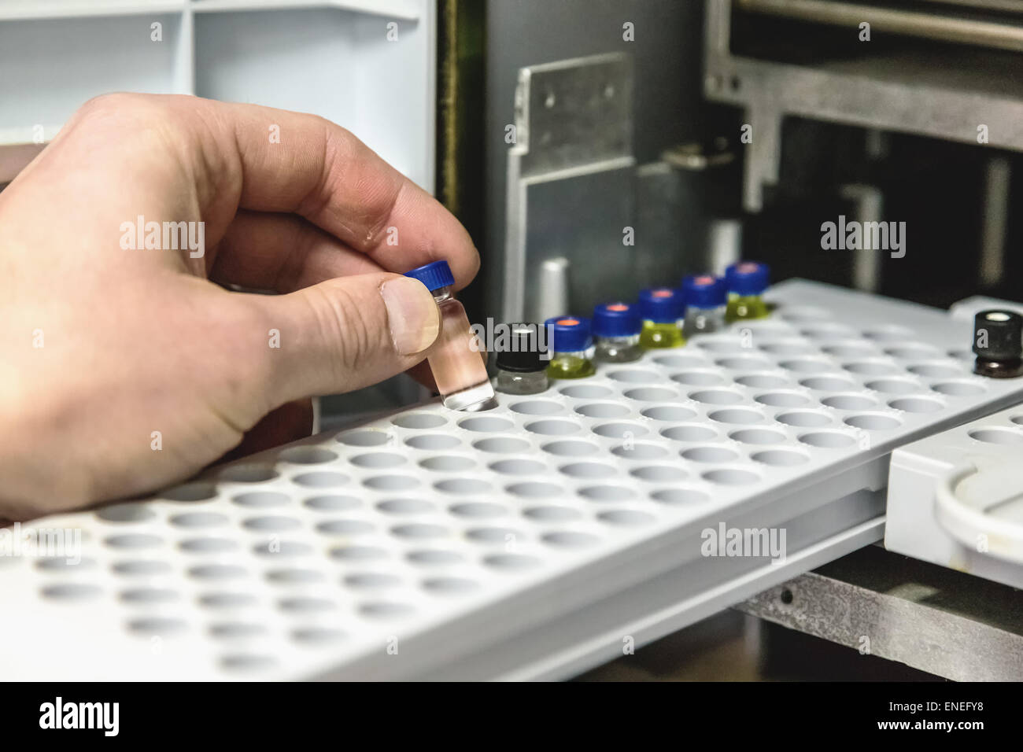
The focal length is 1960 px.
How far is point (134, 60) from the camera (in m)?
0.447
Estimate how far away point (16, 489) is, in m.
0.369
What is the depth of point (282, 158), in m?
0.424
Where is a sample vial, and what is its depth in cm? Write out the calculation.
Location: (453, 344)
Endpoints: (433, 263), (470, 407)
Size in pixels = sqrt((470 - 433)^2 + (407 - 263)^2) = 149 px
Actual size: about 3.2 cm
Distance from the camera = focal length * actual size / size in pixels = 1960 * 3.2 / 149 = 42.1 cm
